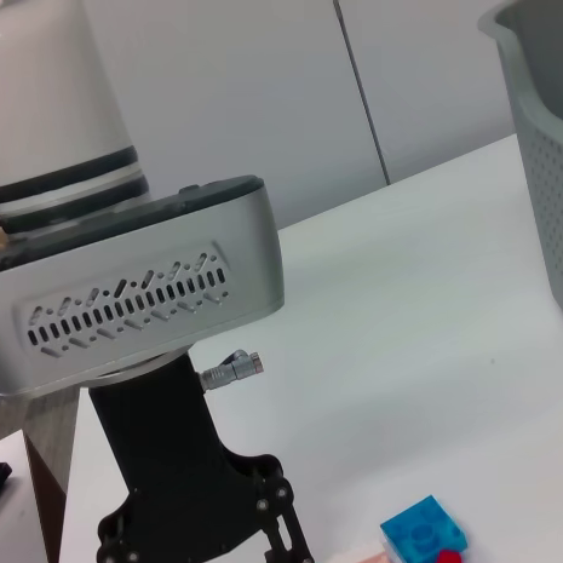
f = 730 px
Tell me the width of the blue square block @ 423,529 in the real world. Tell me briefly. Answer: The real width of the blue square block @ 423,529 is roughly 3.2 cm.
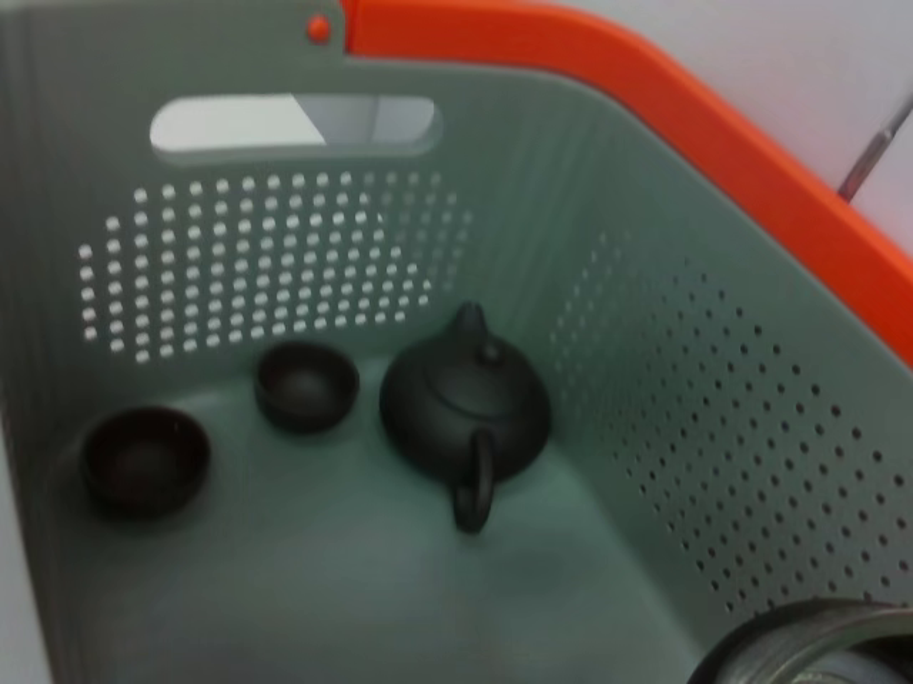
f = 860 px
Tell me the width of the black teapot @ 464,399 in the real world. Tell me briefly. Answer: The real width of the black teapot @ 464,399 is roughly 7.5 cm.
